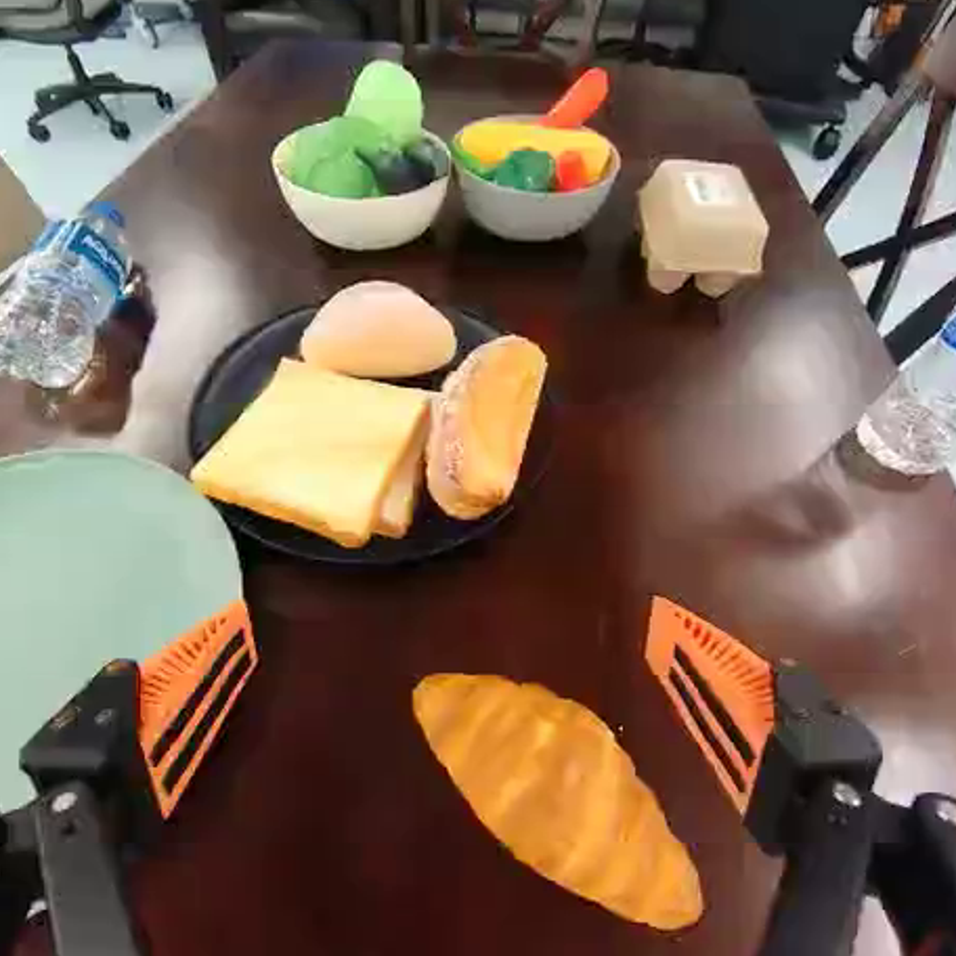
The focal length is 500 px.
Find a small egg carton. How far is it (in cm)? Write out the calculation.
Location: (703, 223)
Edge pixels: (638, 228), (768, 228)
Span in pixels = 768 - 638 = 130 px
True span: about 10.9 cm
Distance = focal length * true span / span in pixels = 500 * 10.9 / 130 = 41.9 cm
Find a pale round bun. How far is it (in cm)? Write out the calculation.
Location: (378, 332)
Edge pixels: (305, 330), (453, 330)
Span in pixels = 453 - 305 = 148 px
True span: about 10.7 cm
Distance = focal length * true span / span in pixels = 500 * 10.7 / 148 = 36.1 cm
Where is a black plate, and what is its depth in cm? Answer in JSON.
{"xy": [309, 541], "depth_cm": 29.6}
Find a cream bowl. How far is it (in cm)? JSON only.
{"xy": [361, 221], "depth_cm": 44.2}
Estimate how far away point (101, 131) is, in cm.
222.6
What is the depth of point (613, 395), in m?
0.394
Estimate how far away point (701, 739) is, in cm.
14.6
